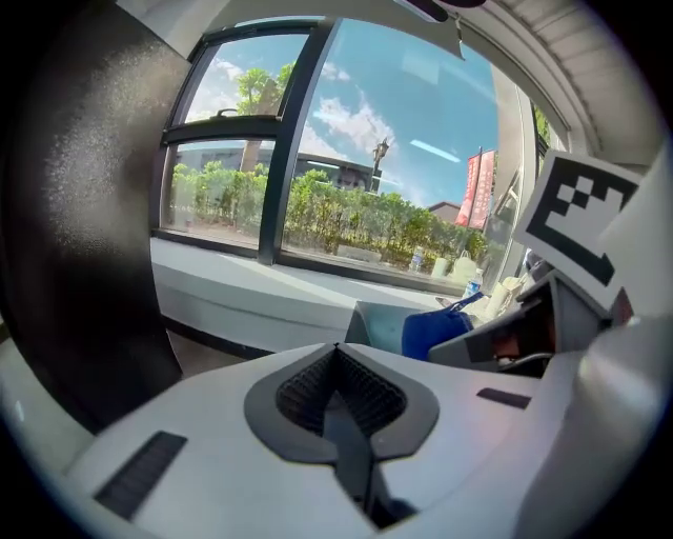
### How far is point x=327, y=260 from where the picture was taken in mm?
Relative to the camera, point x=327, y=260 sits at a depth of 812 mm.

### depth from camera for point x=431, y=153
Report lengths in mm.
The camera is separated from point x=431, y=153 by 707 mm.

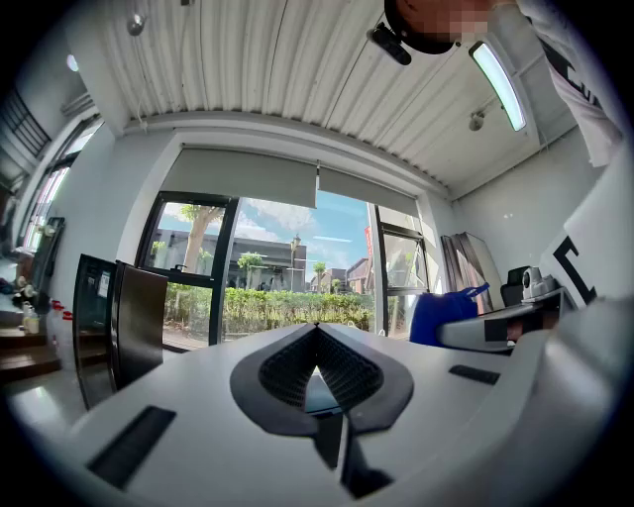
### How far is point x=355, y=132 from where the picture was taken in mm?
Relative to the camera, point x=355, y=132 sits at a depth of 1557 mm.

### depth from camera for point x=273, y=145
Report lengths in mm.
The camera is separated from point x=273, y=145 by 1450 mm.

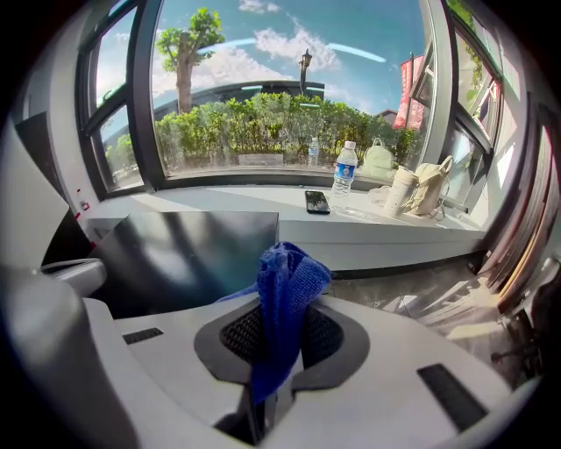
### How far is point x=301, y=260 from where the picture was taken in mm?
Relative to the camera, point x=301, y=260 sits at a depth of 87 mm.

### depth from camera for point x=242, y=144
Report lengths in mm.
The camera is separated from point x=242, y=144 by 593 mm.

